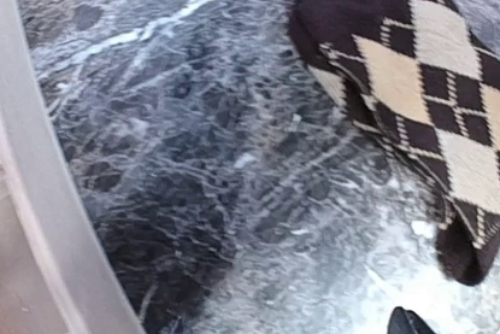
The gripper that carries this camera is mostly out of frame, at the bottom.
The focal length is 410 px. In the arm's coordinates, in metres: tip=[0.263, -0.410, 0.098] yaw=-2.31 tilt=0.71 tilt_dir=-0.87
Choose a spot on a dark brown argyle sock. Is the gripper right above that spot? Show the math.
Dark brown argyle sock: at (392, 50)
Spot straight below the gripper: (267, 287)
Gap right in the image ≈ 0.060 m
Gap up in the image ≈ 0.108 m
Image right, in the arm's axes = (cos(yaw), sin(yaw)) = (cos(-2.31), sin(-2.31)) = (-0.674, -0.739)
Image up, in the arm's axes = (-sin(yaw), cos(yaw)) = (0.739, -0.674)
Move = gap right · image right + gap up · image up = 0.060 · (-0.674, -0.739) + 0.108 · (0.739, -0.674) = (0.039, -0.117) m
Goal = tip + move = (0.263, -0.410) + (0.039, -0.117) = (0.302, -0.527) m
Distance to move = √(0.039² + (-0.117)²) = 0.123 m
Lined up (within 0.02 m)? 0.123 ≥ 0.02, so no
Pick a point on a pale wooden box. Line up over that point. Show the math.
Pale wooden box: at (19, 315)
Spot straight below the gripper: (267, 287)
Gap right in the image ≈ -0.121 m
Gap up in the image ≈ -0.022 m
Image right, in the arm's axes = (cos(yaw), sin(yaw)) = (cos(-2.31), sin(-2.31)) = (-0.674, -0.739)
Image up, in the arm's axes = (-sin(yaw), cos(yaw)) = (0.739, -0.674)
Move = gap right · image right + gap up · image up = -0.121 · (-0.674, -0.739) + (-0.022) · (0.739, -0.674) = (0.065, 0.104) m
Goal = tip + move = (0.263, -0.410) + (0.065, 0.104) = (0.328, -0.306) m
Distance to move = √(0.065² + 0.104²) = 0.123 m
Already lined up (within 0.02 m)? 0.123 ≥ 0.02, so no
